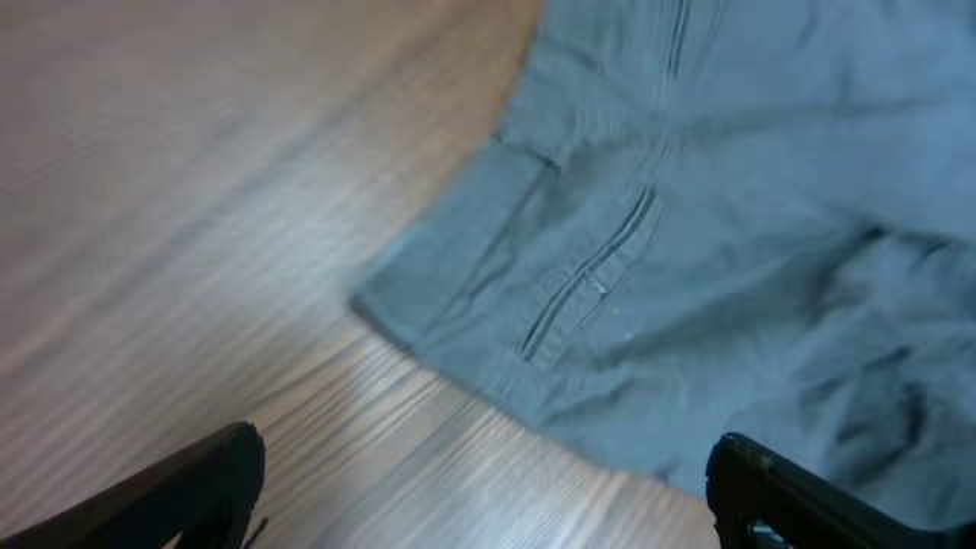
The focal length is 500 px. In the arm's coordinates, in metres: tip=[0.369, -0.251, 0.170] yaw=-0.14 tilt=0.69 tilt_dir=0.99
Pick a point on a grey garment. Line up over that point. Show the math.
Grey garment: pixel (682, 272)
Spot straight below the gripper: (373, 388)
Error right in the image: about 0.202 m
Error up in the image: about 0.075 m
Image right, in the arm's axes = (cos(yaw), sin(yaw)) = (cos(-0.14), sin(-0.14)) = (0.990, -0.140)
Image up, in the arm's axes = (-sin(yaw), cos(yaw)) = (0.140, 0.990)
Move = error right * image right + error up * image up = 0.202 * (0.990, -0.140) + 0.075 * (0.140, 0.990) = (0.210, 0.046) m
Goal = tip + move = (0.369, -0.251) + (0.210, 0.046) = (0.579, -0.205) m
Distance to move = sqrt(0.210^2 + 0.046^2) = 0.215 m
Lined up before moving (within 0.02 m)? 0.215 >= 0.02, so no
